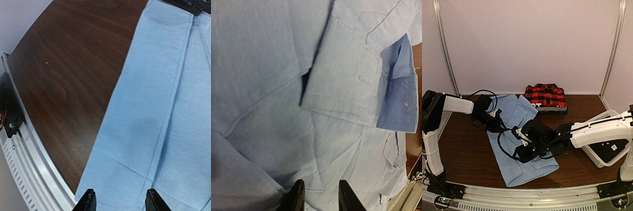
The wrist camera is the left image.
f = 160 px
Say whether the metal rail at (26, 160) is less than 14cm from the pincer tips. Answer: No
